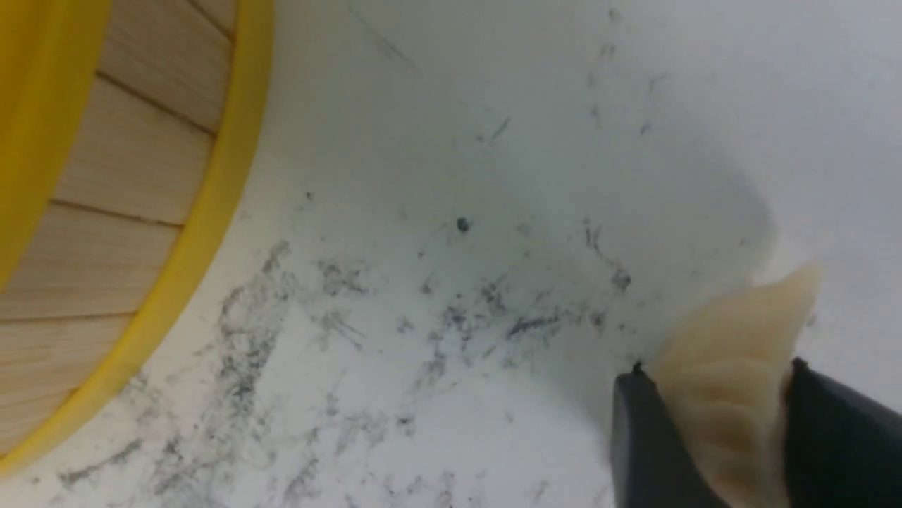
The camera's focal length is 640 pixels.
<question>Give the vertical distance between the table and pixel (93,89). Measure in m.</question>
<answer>0.054 meters</answer>
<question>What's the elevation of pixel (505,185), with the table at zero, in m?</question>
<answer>0.000 meters</answer>
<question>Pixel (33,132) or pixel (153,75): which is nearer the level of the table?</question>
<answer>Pixel (153,75)</answer>
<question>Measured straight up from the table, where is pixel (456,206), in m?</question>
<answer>0.000 meters</answer>
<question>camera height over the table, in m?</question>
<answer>0.138 meters</answer>
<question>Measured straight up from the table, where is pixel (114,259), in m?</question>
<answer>0.033 meters</answer>
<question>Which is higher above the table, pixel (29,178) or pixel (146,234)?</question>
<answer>Pixel (29,178)</answer>
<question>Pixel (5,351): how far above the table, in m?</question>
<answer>0.046 meters</answer>
